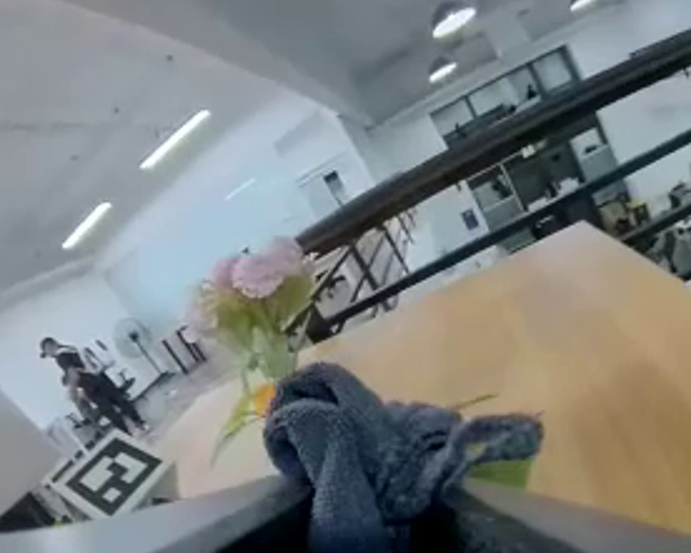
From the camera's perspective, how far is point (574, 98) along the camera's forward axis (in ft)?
2.34

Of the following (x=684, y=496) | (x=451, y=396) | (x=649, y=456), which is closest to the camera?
(x=684, y=496)

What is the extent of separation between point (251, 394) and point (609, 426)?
13.44 inches

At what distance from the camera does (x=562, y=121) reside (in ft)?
2.42

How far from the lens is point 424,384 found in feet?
1.70

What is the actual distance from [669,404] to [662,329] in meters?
0.11

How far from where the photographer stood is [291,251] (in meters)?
0.35

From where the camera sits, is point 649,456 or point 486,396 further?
point 486,396

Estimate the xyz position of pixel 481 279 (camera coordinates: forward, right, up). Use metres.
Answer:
(0.753, 0.283, -0.005)

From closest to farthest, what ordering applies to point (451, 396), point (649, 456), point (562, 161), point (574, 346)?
point (649, 456)
point (574, 346)
point (451, 396)
point (562, 161)

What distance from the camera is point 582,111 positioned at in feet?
2.36

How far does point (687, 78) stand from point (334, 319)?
7.39 m

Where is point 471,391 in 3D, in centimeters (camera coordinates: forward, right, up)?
(43.9, 15.5, -14.3)

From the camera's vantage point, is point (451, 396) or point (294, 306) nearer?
point (294, 306)

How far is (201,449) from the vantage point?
77.2 centimetres

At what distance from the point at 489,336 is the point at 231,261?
37.7 cm

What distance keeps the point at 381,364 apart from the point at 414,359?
68mm

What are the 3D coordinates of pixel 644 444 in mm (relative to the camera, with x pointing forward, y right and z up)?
(237, 239, -136)

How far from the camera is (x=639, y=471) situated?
220 mm

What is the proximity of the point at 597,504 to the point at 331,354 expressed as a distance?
0.66 m

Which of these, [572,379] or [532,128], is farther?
[532,128]

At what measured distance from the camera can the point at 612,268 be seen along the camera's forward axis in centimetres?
49.1

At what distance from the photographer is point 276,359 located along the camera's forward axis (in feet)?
1.18
